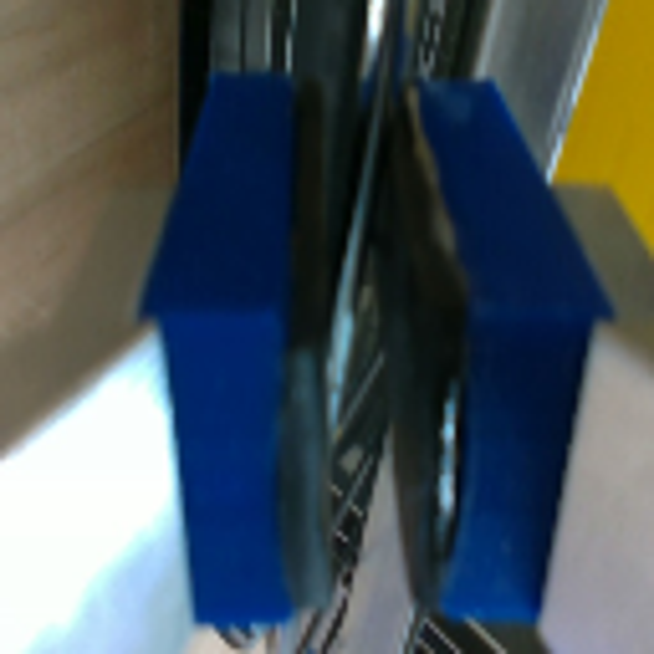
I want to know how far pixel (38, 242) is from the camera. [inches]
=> 7.4 inches
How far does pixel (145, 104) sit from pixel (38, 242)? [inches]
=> 1.9 inches
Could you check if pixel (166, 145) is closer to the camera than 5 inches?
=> nope
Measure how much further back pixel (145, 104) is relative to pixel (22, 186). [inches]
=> 1.2 inches
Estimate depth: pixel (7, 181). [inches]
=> 6.8 inches
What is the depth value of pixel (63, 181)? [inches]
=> 7.4 inches
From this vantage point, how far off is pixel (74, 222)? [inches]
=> 7.7 inches
